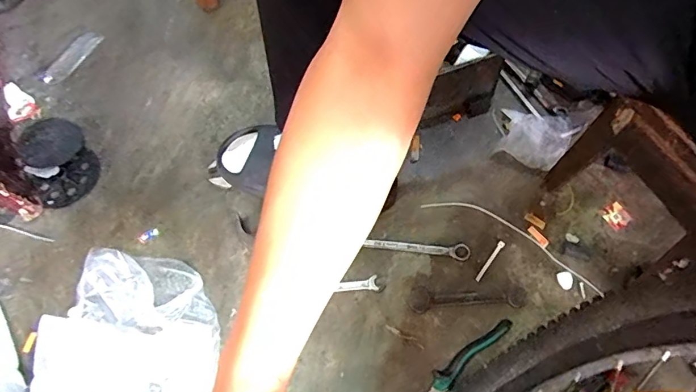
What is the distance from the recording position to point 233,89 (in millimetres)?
814

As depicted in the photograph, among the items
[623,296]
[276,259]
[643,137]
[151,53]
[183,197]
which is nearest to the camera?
[276,259]

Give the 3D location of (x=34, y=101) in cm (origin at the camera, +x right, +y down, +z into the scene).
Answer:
(-57.6, -17.2, 81.0)

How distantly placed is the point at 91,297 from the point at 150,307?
0.082m

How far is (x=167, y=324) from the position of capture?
2.039 feet

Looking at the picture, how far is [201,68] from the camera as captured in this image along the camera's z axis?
2.784 ft

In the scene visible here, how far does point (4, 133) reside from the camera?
2.550ft

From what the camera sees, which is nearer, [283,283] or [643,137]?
[283,283]

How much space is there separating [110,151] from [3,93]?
0.824 feet

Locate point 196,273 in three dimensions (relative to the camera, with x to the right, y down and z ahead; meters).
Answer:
(-0.230, 0.118, 0.670)

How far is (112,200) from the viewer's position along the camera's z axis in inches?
28.65

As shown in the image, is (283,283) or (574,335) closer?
(283,283)

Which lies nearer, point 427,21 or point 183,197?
point 427,21

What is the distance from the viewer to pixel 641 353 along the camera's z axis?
0.338 metres

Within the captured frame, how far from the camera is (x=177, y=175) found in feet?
2.447

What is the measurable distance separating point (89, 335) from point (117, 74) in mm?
488

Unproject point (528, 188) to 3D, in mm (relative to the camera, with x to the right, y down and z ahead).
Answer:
(291, -12, 712)

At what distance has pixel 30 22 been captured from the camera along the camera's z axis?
0.890m

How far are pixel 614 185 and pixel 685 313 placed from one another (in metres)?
0.435

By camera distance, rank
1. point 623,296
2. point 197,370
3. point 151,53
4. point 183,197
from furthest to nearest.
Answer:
point 151,53 → point 183,197 → point 197,370 → point 623,296

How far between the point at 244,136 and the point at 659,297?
0.554m

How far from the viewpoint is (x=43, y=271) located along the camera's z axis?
68.2cm

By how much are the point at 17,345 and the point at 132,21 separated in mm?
630
